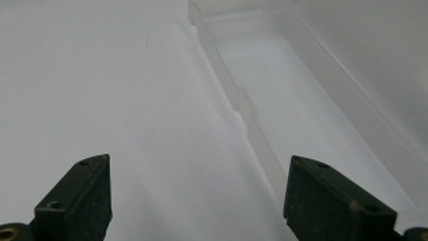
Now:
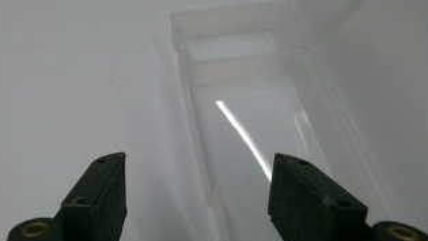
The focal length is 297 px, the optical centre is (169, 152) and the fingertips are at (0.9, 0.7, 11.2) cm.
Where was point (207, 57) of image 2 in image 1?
[218, 19]
